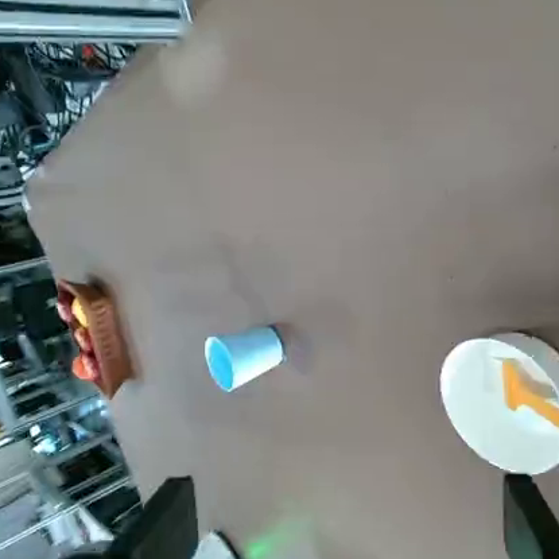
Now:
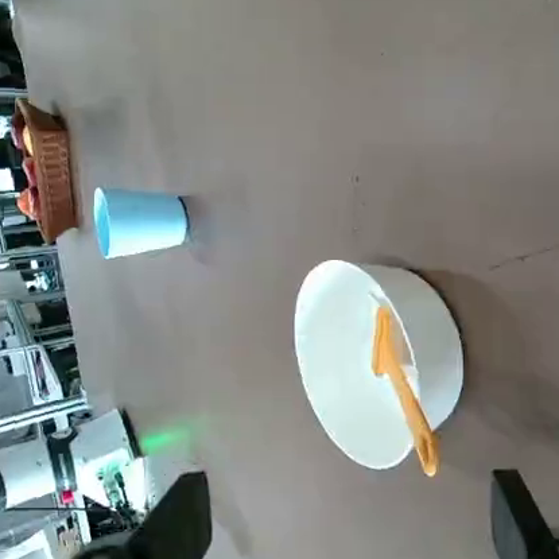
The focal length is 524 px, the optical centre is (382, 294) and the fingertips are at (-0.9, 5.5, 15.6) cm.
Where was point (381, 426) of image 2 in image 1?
[528, 443]
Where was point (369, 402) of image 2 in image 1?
[510, 430]
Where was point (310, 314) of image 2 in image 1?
[452, 382]
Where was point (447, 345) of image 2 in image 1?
out of view
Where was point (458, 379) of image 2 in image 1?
out of view
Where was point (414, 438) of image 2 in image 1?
out of view
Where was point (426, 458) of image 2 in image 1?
out of view
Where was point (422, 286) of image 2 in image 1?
[532, 340]
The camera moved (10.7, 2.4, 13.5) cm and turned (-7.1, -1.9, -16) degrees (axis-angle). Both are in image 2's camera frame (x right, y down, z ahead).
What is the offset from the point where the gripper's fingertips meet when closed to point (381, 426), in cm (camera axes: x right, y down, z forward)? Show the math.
Same point in image 1: (528, 443)
Lens distortion: small
Corrected for the turn = (528, 443) rotated by (7.1, 1.9, 16) degrees = (505, 412)
Shift in x = 505 − 381 = 124 px
Pixels from centre = 505 − 382 = 123 px
Depth = (focal length × move right − pixels from centre × move ahead) ÷ shift = (524 × 10.7 − 123 × 13.5) ÷ 124 = (5606.8 − 1660.5) ÷ 124 = 3946.3 ÷ 124 = 31.8 cm
Right of the camera = (x − centre x) × depth ÷ focal length = (381 − 382) × 31.8 ÷ 524 = -0.1 cm
Down from the camera = (y − centre y) × depth ÷ focal length = (426 − 294) × 31.8 ÷ 524 = 8.0 cm
Offset = (right, down, depth) − fingertips = (-0.1, 8.0, 31.8) − (-0.9, 5.5, 15.6) = (0.8, 2.5, 16.2) cm
Would the fingertips close on that exact spot? no
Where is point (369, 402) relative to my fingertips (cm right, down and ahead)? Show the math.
Same point in image 1: (510, 430)
Lens distortion: small
Corrected for the turn = (510, 430) rotated by (7.1, 1.9, 16) degrees = (492, 396)
Shift in x = 492 − 369 = 123 px
Pixels from centre = 492 − 382 = 110 px
Depth = (focal length × move right − pixels from centre × move ahead) ÷ shift = (524 × 10.7 − 110 × 13.5) ÷ 123 = (5606.8 − 1485) ÷ 123 = 4121.8 ÷ 123 = 33.5 cm
Right of the camera = (x − centre x) × depth ÷ focal length = (369 − 382) × 33.5 ÷ 524 = -0.8 cm
Down from the camera = (y − centre y) × depth ÷ focal length = (402 − 294) × 33.5 ÷ 524 = 6.9 cm
Offset = (right, down, depth) − fingertips = (-0.8, 6.9, 33.5) − (-0.9, 5.5, 15.6) = (0.1, 1.4, 17.9) cm
Would the fingertips close on that exact spot? no
